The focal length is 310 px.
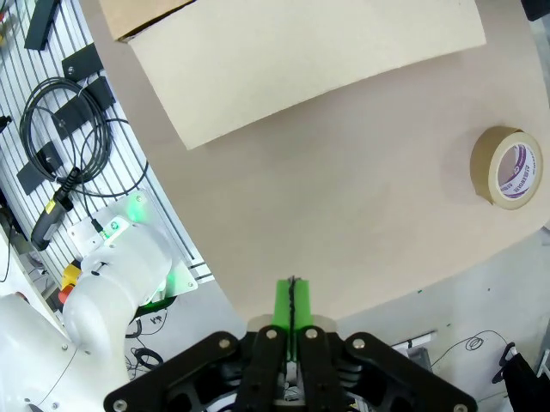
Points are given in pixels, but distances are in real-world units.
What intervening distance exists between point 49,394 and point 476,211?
0.62 metres

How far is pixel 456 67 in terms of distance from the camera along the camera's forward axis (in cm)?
31.8

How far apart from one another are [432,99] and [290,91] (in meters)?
0.21

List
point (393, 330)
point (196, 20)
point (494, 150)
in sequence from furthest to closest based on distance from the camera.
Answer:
1. point (393, 330)
2. point (494, 150)
3. point (196, 20)

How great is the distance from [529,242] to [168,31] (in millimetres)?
2038

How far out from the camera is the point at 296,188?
391mm

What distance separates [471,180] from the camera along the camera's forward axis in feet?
1.23

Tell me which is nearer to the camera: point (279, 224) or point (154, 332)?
point (279, 224)

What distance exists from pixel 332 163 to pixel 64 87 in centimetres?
50.7

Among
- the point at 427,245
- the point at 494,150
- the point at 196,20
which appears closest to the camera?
the point at 196,20

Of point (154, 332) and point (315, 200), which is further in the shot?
point (154, 332)

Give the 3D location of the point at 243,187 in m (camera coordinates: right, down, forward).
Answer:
(-0.041, -0.033, 0.393)

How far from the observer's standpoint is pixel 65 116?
0.48 m

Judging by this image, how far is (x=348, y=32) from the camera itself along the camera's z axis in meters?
0.23

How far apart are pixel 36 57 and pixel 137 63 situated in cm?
37.7

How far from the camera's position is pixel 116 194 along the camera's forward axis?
0.56 metres

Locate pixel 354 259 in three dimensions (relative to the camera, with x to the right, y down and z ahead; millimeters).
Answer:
(114, 67, 430)

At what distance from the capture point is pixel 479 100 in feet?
1.09

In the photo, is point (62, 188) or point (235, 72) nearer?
point (235, 72)

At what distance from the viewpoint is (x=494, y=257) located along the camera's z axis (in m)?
1.44

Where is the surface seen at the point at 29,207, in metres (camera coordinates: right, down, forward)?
(-0.597, -0.015, 0.576)

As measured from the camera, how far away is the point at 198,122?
26.1cm

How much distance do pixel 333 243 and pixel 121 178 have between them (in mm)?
417
